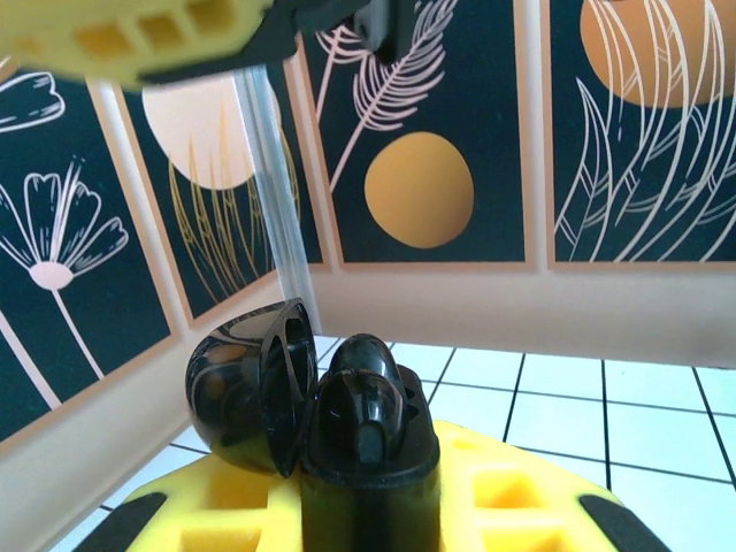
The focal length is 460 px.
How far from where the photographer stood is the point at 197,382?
0.214 feet

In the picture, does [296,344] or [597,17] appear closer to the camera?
[296,344]

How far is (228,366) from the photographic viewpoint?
0.064 meters

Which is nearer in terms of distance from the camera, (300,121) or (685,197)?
(685,197)

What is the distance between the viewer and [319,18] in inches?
4.04

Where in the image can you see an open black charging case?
(305, 403)

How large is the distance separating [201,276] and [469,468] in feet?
2.151

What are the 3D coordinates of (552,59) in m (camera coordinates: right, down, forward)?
(0.234, -0.275, 0.565)

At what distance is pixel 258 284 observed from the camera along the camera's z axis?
2.583ft

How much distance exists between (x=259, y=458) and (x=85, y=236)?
1.805ft

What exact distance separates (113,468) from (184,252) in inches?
11.33

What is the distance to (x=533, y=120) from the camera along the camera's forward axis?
0.601 metres

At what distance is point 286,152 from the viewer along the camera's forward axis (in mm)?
776

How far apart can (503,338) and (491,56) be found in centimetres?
41.6

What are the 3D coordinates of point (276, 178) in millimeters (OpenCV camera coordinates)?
(-154, -172, 783)

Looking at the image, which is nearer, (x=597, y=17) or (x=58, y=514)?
(x=58, y=514)

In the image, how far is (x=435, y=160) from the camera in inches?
26.64

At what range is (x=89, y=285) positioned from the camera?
0.518 m
